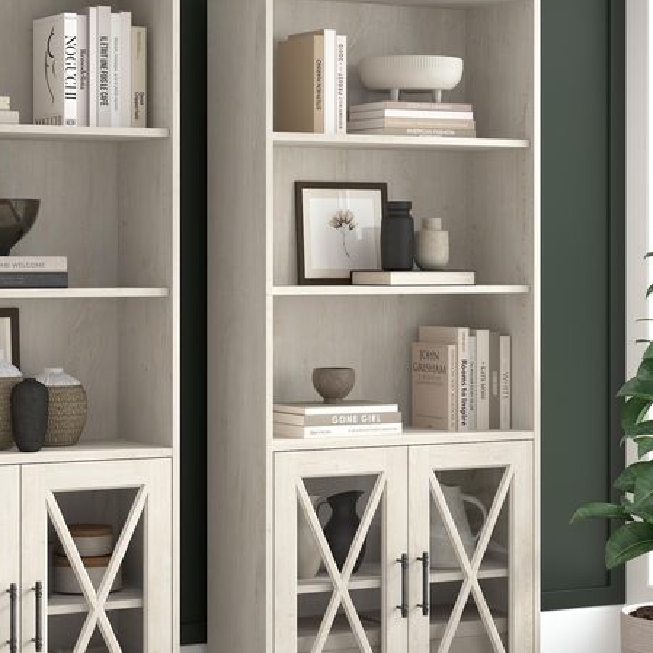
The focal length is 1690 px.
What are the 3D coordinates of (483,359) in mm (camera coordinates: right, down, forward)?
(434, 93, 4708)

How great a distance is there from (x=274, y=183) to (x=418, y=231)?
16.5 inches

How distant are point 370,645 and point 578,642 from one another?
1028 mm

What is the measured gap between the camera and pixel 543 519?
517 centimetres

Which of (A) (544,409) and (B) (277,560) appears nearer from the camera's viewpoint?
(B) (277,560)

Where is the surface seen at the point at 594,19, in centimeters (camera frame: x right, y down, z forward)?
(82, -94, 527)

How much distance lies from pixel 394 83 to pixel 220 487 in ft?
3.89

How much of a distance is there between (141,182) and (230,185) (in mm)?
241

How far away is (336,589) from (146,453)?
64 centimetres

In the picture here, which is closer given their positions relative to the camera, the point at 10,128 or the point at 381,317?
the point at 10,128

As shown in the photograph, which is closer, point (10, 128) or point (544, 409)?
point (10, 128)

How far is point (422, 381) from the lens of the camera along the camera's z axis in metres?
4.77

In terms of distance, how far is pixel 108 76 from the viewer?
4160mm

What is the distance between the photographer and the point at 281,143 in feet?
14.3

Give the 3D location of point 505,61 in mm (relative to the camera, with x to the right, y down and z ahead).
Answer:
(499, -738, 4797)

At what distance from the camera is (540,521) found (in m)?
4.97

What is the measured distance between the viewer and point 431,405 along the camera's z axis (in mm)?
4718

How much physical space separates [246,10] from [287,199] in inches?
22.3

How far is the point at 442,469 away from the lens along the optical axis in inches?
178

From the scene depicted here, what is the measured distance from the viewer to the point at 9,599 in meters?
3.96

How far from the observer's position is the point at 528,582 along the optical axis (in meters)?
4.63
